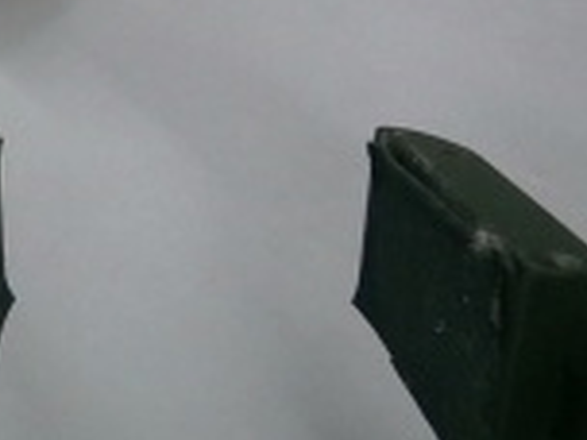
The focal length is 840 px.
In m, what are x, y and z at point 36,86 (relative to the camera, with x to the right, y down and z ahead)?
(-0.060, -0.031, 0.189)

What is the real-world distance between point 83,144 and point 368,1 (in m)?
0.07

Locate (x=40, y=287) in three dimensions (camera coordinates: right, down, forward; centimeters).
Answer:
(-5.2, 1.4, 16.9)

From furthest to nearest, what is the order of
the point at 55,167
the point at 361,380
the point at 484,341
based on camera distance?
the point at 55,167 > the point at 361,380 > the point at 484,341

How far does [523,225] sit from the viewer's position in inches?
3.26

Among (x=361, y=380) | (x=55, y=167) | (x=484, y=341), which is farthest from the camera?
(x=55, y=167)

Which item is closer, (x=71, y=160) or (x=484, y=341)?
(x=484, y=341)

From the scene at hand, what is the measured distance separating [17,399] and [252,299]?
0.165 feet

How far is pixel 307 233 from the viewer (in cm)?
16.6

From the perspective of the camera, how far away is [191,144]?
0.18 metres

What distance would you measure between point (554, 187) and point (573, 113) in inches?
0.62

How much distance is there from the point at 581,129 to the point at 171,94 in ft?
0.27

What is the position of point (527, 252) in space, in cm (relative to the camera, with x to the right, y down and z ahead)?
(2.0, 0.3, 7.8)

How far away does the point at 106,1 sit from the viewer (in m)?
0.20

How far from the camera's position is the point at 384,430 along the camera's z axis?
0.15 metres

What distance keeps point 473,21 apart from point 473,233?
0.11m

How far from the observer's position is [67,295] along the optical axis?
0.17 metres

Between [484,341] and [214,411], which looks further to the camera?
[214,411]

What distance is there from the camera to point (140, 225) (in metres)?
0.17

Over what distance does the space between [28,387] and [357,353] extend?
0.209 ft

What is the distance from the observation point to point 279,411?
0.15 metres

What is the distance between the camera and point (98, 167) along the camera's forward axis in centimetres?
17.9
